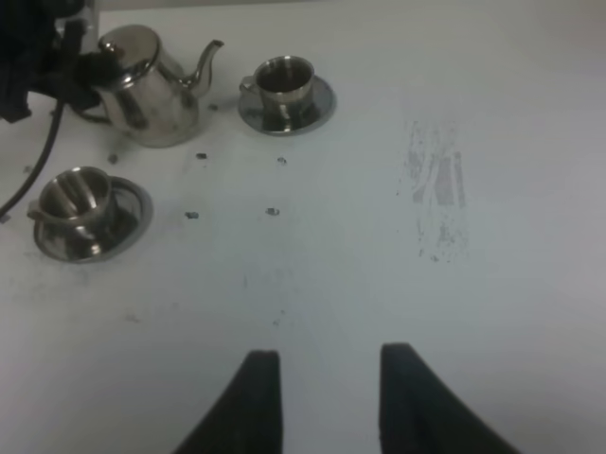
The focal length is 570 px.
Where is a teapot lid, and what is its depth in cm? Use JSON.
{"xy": [129, 47], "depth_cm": 48.3}
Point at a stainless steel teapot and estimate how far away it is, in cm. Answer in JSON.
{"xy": [148, 95], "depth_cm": 49.4}
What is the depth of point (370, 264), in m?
0.444
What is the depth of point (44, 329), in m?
0.433
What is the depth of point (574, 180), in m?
0.479
